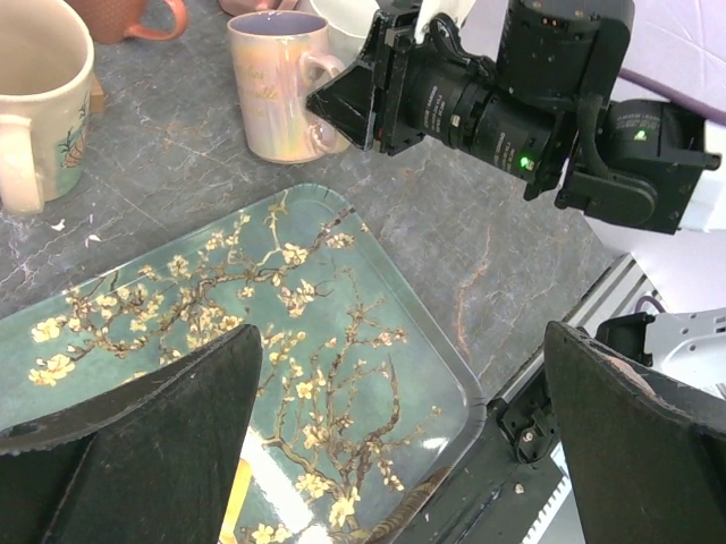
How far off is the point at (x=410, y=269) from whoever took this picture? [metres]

0.54 metres.

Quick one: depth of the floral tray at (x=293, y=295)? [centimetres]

46 centimetres.

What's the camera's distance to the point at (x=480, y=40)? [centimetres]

74 centimetres.

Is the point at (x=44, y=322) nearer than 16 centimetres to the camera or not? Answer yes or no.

No.

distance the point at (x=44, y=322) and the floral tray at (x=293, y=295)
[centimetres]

19 centimetres.

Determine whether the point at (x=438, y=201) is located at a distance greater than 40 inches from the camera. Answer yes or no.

No.

